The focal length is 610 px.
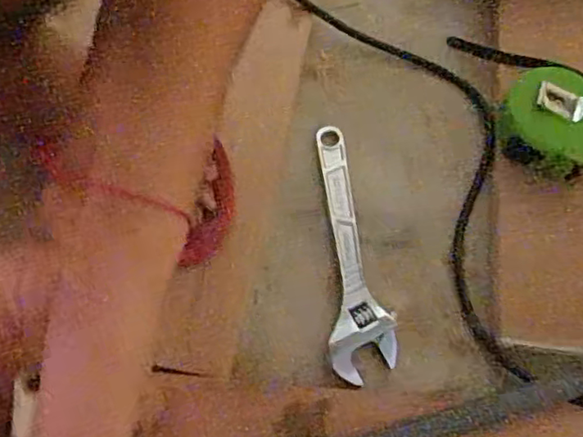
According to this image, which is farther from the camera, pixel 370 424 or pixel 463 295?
pixel 463 295

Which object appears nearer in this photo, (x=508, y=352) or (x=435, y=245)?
(x=508, y=352)

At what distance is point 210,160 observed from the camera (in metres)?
0.29

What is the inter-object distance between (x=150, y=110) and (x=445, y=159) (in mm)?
280

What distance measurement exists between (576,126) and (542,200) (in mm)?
58

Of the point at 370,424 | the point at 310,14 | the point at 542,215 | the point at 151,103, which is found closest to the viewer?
the point at 151,103

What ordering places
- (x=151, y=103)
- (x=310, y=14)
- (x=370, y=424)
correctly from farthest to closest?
(x=310, y=14), (x=370, y=424), (x=151, y=103)

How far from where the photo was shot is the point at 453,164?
0.49 meters

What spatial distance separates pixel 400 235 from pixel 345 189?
55mm

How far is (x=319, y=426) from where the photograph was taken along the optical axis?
41.0 centimetres

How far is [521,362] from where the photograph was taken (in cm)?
42.2

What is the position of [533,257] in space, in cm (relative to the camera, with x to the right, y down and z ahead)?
(17.9, 2.9, 45.2)

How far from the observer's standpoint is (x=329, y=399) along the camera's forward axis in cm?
41.5

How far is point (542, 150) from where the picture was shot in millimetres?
449

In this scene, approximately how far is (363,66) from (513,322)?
9.48 inches

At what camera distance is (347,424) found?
1.339 ft

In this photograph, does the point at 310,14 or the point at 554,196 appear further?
the point at 310,14

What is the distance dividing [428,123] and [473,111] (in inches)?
1.42

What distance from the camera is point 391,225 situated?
0.48m

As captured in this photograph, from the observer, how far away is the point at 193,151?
29.1 centimetres

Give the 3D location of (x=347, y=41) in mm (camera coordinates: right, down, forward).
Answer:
(48, -152, 523)

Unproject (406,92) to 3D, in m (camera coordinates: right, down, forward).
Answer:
(0.097, -0.106, 0.513)

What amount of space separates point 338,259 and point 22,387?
0.868 ft
